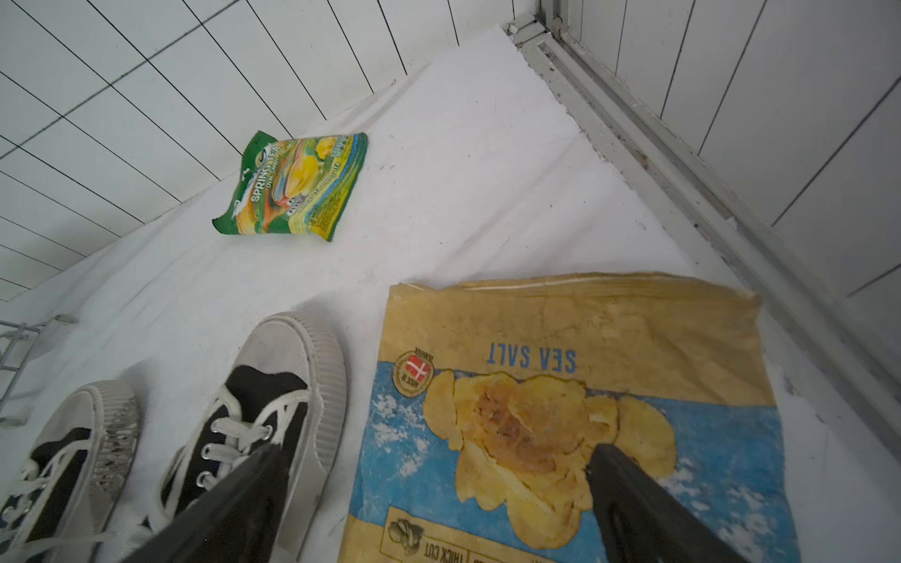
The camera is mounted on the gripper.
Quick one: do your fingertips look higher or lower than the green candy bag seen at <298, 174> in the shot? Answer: The fingertips are lower in the shot.
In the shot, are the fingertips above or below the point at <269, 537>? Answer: In the shot, the fingertips are above the point at <269, 537>.
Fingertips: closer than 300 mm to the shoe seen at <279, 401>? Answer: Yes
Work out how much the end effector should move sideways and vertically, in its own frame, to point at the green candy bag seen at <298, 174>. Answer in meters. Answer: Move 0.158 m left and 0.030 m up.
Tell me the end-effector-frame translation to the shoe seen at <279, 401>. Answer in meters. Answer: Shift 0.105 m left, 0.070 m down and 0.089 m forward.
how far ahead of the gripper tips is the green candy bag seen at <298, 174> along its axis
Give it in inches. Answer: 11.7 in.
